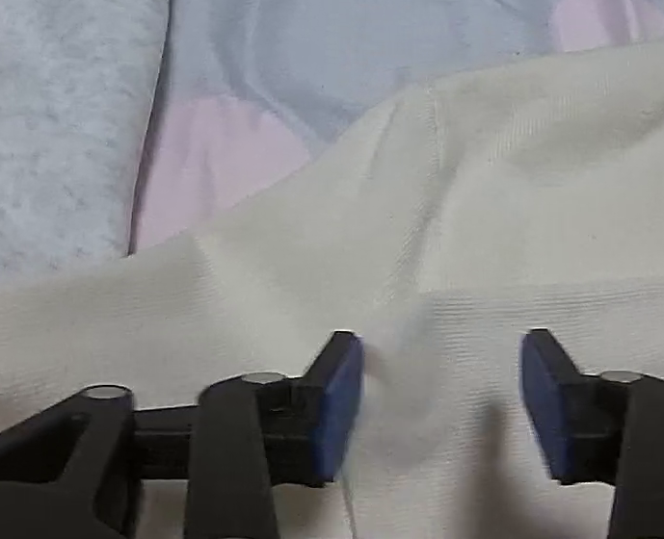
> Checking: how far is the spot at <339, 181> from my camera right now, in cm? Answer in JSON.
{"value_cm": 21.4}
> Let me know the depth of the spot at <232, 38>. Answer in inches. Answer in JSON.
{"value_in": 10.1}
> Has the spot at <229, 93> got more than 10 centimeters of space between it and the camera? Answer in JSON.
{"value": true}
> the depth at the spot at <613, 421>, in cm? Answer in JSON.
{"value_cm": 9.9}
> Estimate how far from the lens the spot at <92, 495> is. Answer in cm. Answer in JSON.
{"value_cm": 7.7}
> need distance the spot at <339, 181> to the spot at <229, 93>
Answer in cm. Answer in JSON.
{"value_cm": 6.2}
